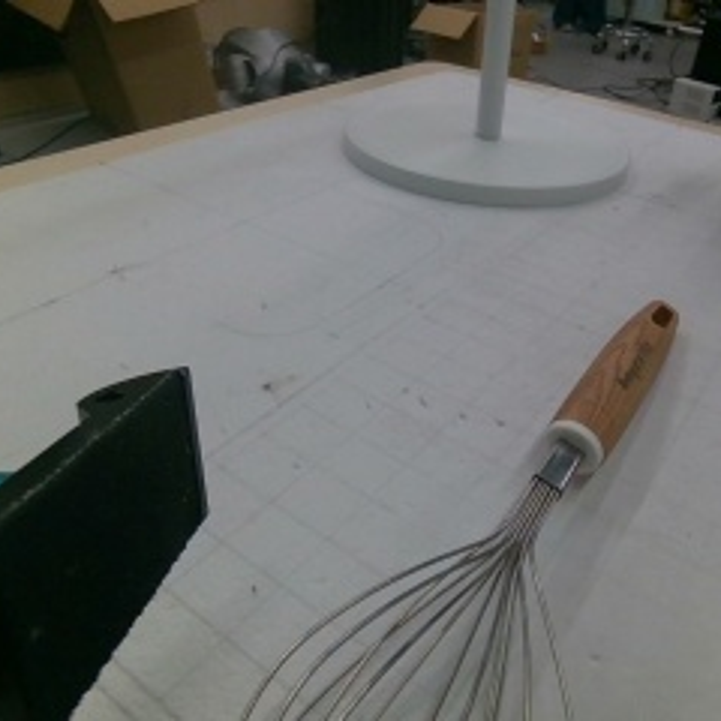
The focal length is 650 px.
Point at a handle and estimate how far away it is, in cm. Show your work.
Location: (605, 398)
Opposite edges: (592, 365), (642, 398)
Apparent span = sqrt((642 - 592)^2 + (398 - 365)^2) = 60 px
Physical span: about 2.2 cm
Depth = focal length * physical span / apparent span = 650 * 2.2 / 60 = 23.8 cm
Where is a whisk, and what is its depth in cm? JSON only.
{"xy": [422, 650], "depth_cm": 16.9}
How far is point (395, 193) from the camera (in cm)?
41.0
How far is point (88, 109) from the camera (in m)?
2.228
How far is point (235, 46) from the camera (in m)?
2.305
